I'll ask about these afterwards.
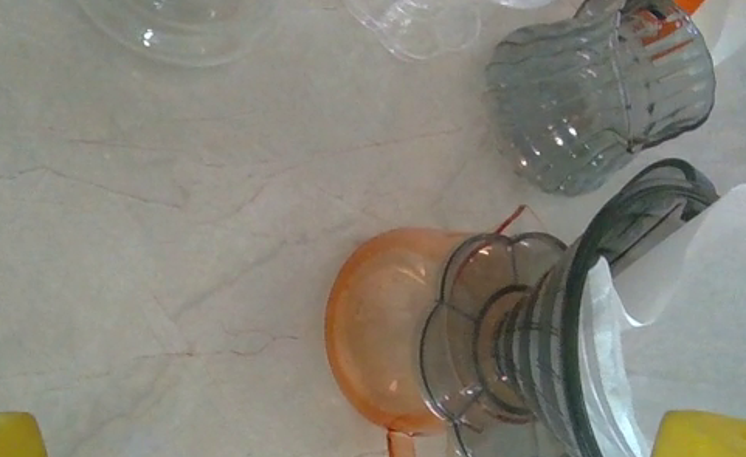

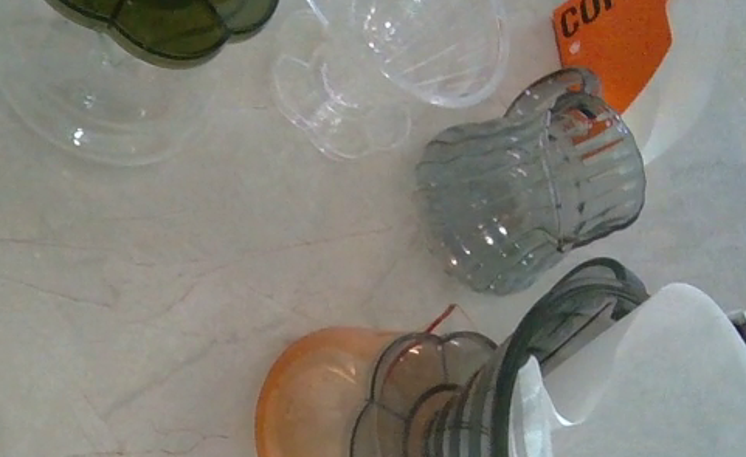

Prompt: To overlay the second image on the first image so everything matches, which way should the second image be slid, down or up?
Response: up

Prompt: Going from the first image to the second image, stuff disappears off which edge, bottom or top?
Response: bottom

